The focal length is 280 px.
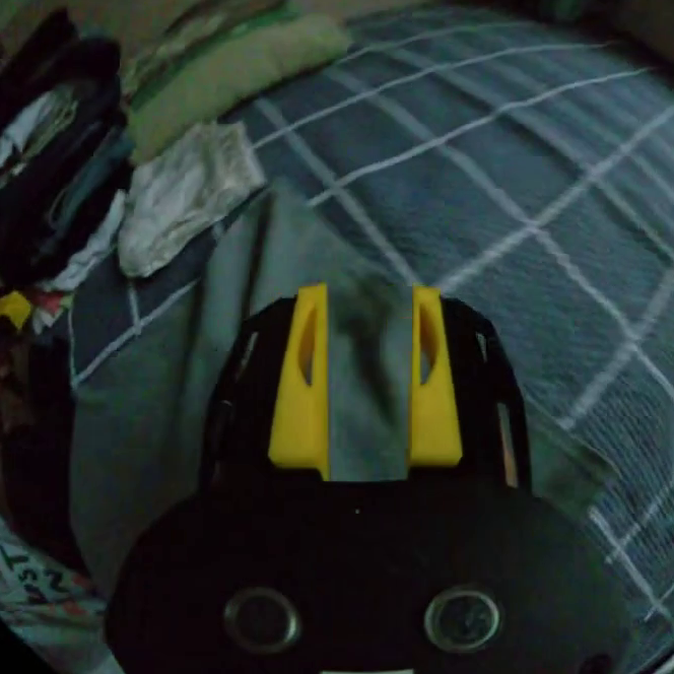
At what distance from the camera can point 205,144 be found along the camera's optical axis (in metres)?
0.366

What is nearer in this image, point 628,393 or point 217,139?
point 628,393

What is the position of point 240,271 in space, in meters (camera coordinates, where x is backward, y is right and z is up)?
(-0.297, -0.107, 0.068)

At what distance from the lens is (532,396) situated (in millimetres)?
228

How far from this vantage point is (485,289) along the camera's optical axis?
0.255 meters

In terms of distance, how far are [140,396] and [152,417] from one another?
0.032m

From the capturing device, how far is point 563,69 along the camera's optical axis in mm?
301

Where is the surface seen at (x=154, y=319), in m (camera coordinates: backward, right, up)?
(-0.310, -0.221, 0.014)

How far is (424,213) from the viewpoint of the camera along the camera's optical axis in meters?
0.282

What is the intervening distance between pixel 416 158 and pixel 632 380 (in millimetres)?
379

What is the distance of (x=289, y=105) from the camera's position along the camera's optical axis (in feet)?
1.183

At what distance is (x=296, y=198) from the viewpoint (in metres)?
0.309

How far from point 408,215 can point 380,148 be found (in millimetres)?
116

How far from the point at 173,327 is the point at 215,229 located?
0.126m

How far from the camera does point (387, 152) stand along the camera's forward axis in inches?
12.12

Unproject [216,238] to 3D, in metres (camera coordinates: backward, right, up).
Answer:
(-0.317, -0.149, 0.113)

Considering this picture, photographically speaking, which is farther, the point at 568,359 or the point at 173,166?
the point at 173,166

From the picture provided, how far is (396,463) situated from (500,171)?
35.8cm

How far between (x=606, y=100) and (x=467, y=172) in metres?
0.480

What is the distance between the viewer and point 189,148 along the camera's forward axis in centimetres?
37.0
